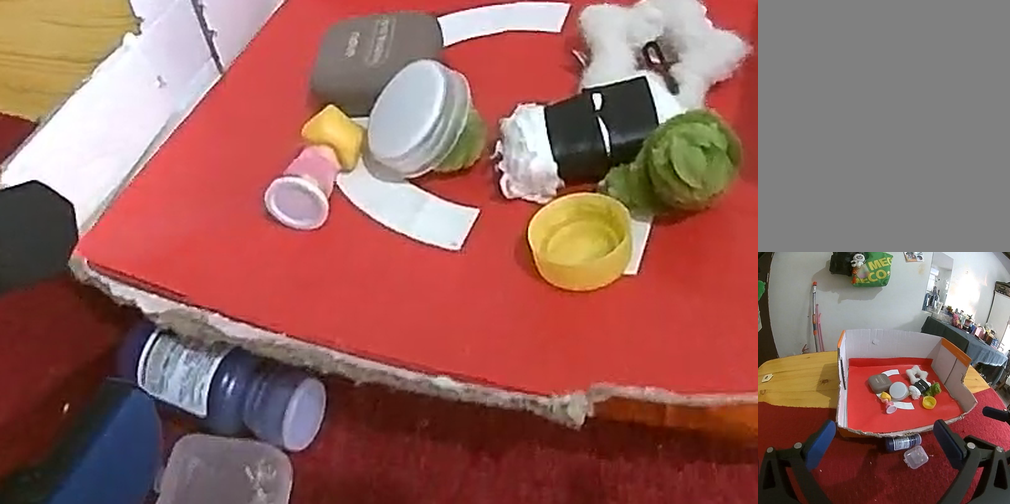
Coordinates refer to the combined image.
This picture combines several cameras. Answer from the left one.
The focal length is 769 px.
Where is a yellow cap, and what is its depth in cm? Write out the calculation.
Location: (584, 242)
Edges: (526, 244), (634, 239)
Size in the image = sqrt((634 - 526)^2 + (244 - 239)^2) = 108 px
Physical size: about 3.2 cm
Distance from the camera = focal length * physical size / size in the image = 769 * 3.2 / 108 = 22.8 cm
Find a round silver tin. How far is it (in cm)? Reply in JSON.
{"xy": [416, 118], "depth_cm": 24.8}
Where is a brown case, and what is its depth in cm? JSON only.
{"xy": [369, 54], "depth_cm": 28.6}
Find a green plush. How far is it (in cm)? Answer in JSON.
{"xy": [690, 159], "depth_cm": 20.9}
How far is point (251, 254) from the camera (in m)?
0.244
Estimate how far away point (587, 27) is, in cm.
28.4
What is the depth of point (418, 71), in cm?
25.7
